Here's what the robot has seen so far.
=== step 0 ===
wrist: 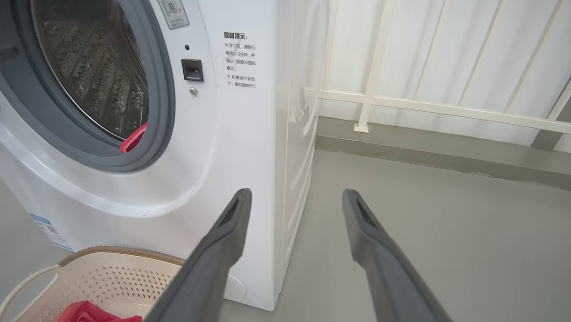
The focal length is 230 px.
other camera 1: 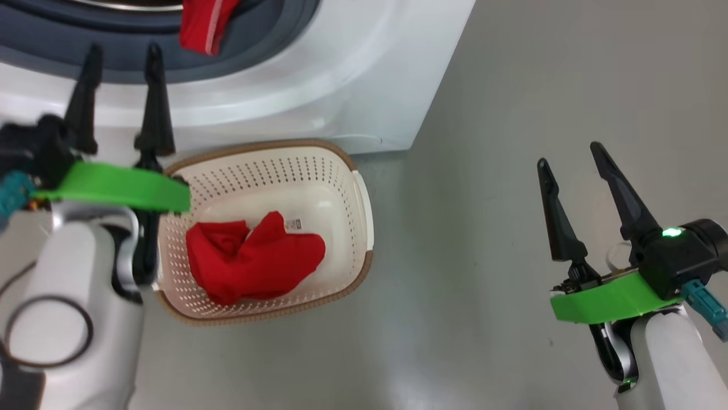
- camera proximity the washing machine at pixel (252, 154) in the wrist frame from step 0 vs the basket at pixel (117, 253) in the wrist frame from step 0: washing machine
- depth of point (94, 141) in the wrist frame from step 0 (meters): 0.415
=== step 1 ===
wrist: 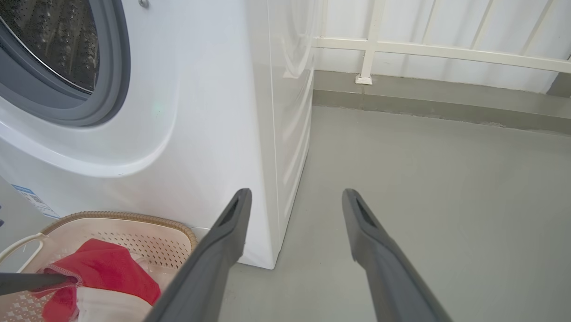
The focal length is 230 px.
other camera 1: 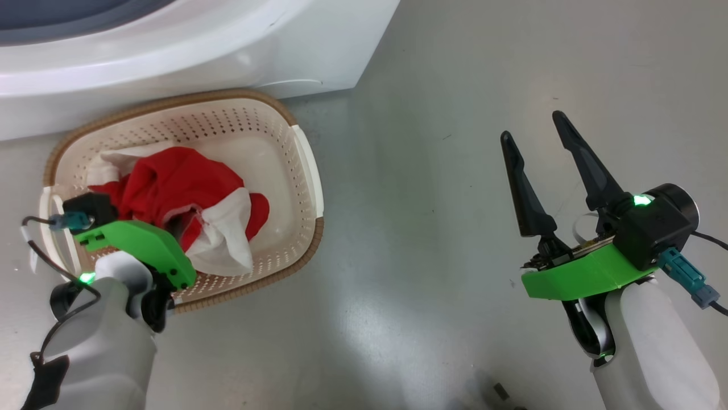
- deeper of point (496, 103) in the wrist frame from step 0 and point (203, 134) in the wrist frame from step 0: point (496, 103) in the wrist frame from step 0
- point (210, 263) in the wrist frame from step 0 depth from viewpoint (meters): 0.068
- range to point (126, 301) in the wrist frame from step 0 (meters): 0.475
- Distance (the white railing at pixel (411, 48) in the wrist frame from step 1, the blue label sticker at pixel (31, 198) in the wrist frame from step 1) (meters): 1.329
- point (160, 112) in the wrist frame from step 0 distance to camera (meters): 0.293
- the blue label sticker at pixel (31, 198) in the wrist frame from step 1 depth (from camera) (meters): 0.503
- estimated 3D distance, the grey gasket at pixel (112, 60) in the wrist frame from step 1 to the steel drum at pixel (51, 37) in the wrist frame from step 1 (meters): 0.422
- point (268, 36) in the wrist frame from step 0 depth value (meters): 0.208
